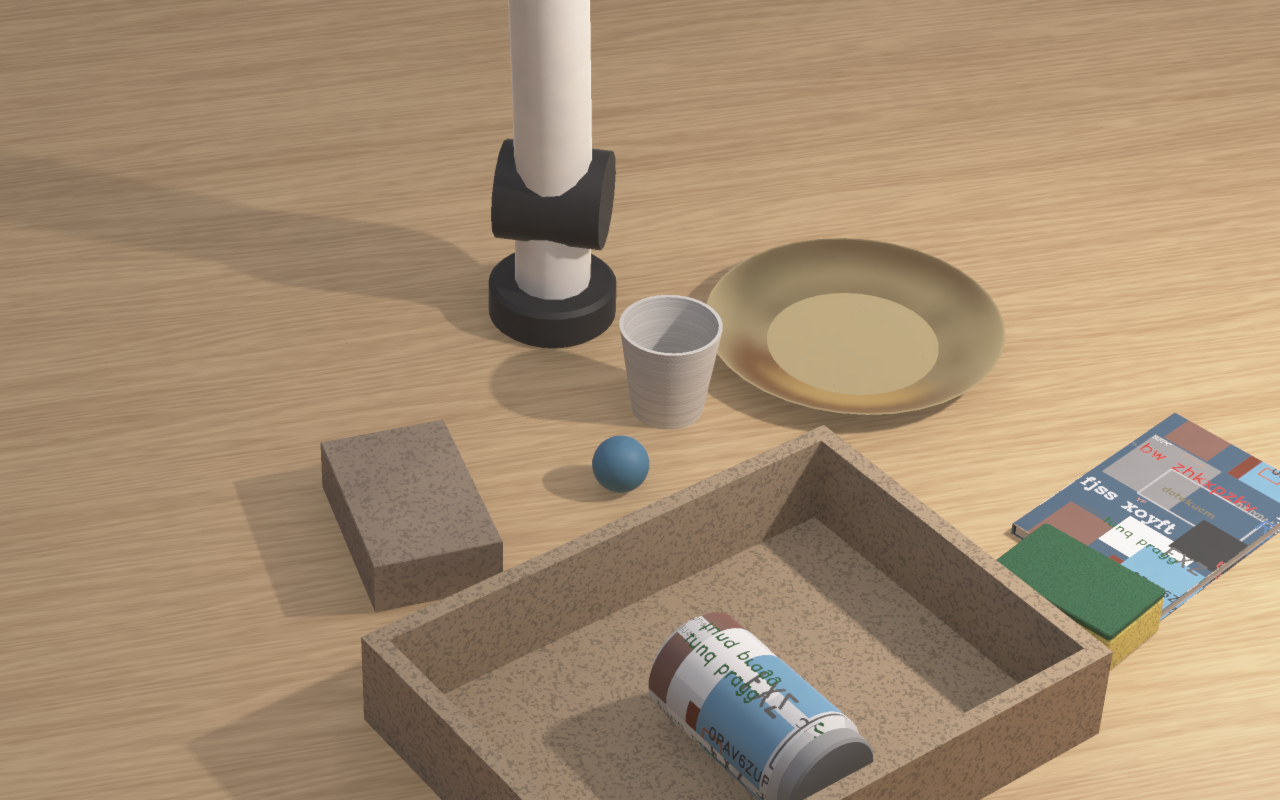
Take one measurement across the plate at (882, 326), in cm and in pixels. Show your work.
Actual size ≈ 22.4 cm
Opposite edges: (723, 326), (1004, 326)
Apparent size = 1004 - 723 = 281 px
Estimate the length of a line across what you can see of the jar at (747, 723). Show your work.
Actual size ≈ 7.7 cm
Opposite edges: (715, 759), (795, 672)
Apparent size = √((795 - 715)² + (759 - 672)²) = 118 px
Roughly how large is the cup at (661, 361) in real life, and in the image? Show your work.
Actual size ≈ 10.3 cm
Opposite edges: (646, 424), (678, 295)
Apparent size = √((678 - 646)² + (424 - 295)²) = 133 px
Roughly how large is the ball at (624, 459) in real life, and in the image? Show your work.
Actual size ≈ 4.2 cm
Opposite edges: (600, 484), (640, 444)
Apparent size = √((640 - 600)² + (484 - 444)²) = 57 px
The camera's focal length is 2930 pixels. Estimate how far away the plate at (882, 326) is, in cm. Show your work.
Depth = focal length · actual size / apparent size = 2930 · 22.4 / 281 = 233.6 cm
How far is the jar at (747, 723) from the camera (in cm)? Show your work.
Depth = focal length · actual size / apparent size = 2930 · 7.7 / 118 = 191.2 cm
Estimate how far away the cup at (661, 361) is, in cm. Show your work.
Depth = focal length · actual size / apparent size = 2930 · 10.3 / 133 = 226.9 cm
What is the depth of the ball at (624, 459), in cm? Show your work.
Depth = focal length · actual size / apparent size = 2930 · 4.2 / 57 = 215.9 cm
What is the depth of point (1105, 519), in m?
2.161
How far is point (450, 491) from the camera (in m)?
2.113
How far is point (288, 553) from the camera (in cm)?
211.9
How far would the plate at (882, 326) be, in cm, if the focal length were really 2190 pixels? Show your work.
Depth = focal length · actual size / apparent size = 2190 · 22.4 / 281 = 174.6 cm
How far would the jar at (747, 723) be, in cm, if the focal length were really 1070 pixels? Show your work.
Depth = focal length · actual size / apparent size = 1070 · 7.7 / 118 = 69.8 cm
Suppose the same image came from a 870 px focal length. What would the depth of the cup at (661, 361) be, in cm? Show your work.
Depth = focal length · actual size / apparent size = 870 · 10.3 / 133 = 67.4 cm
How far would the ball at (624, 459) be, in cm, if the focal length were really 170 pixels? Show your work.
Depth = focal length · actual size / apparent size = 170 · 4.2 / 57 = 12.5 cm
